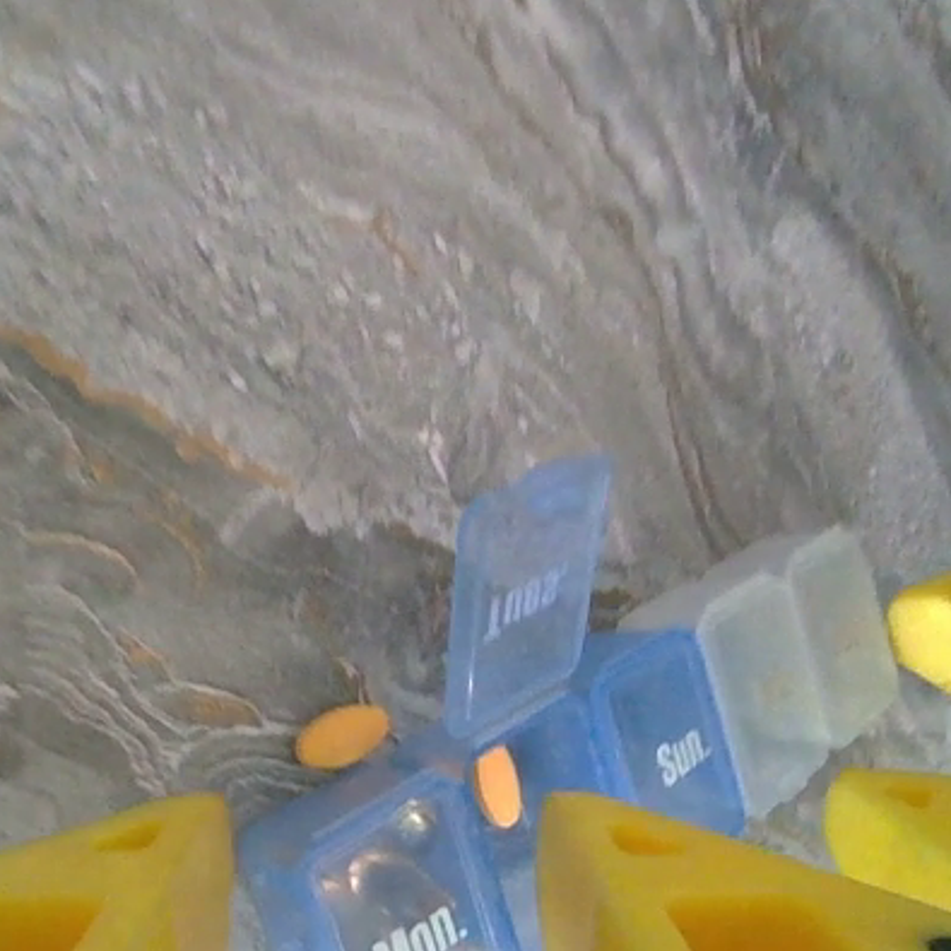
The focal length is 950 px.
Compute the distance along the gripper's forward axis from the finger tips to the orange pill at column 499, row 783.
1. 10 cm
2. 5 cm
Answer: 2. 5 cm
left or right of the gripper, the orange pill at column 499, row 783?
1. left
2. right
Answer: 2. right
